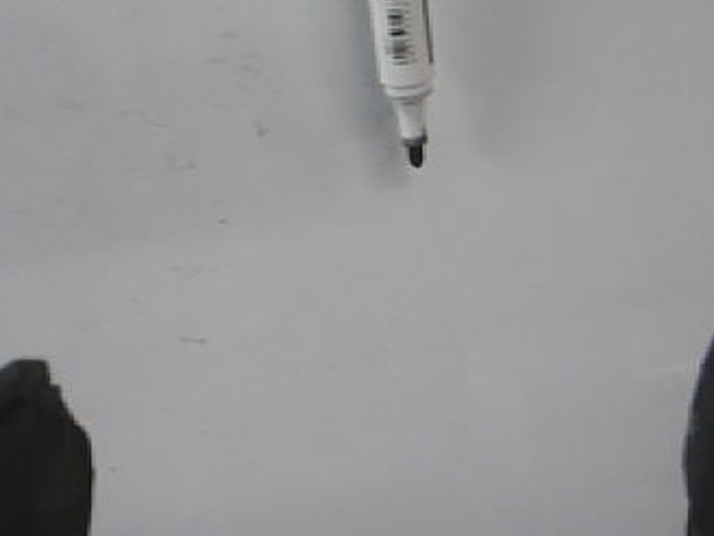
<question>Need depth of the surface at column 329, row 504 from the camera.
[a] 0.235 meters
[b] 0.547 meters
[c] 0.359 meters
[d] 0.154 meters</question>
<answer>c</answer>
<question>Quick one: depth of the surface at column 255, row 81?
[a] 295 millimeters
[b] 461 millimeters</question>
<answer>a</answer>
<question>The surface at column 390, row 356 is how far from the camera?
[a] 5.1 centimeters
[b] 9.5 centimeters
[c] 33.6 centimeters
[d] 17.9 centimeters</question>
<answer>c</answer>
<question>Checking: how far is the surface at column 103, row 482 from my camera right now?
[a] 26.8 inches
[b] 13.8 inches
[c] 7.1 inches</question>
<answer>b</answer>
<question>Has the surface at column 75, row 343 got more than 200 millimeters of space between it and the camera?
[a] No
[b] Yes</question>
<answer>b</answer>
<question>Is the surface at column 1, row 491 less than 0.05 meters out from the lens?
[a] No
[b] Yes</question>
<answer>a</answer>
